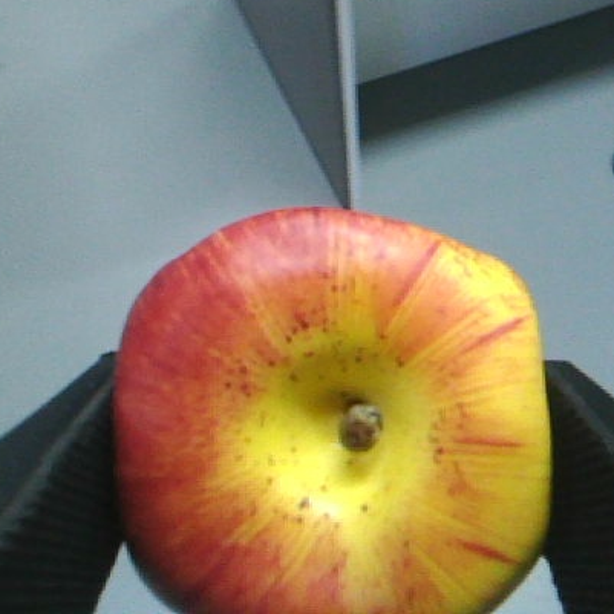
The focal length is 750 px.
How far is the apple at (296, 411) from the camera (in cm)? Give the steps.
True span ≈ 6.3 cm
Endpoints: (117, 411), (547, 411)
Span in pixels = 547 − 117 = 430 px
Depth = focal length × true span / span in pixels = 750 × 6.3 / 430 = 11.0 cm
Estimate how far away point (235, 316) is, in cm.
10.2
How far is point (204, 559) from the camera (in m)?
0.089
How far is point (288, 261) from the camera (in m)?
0.105
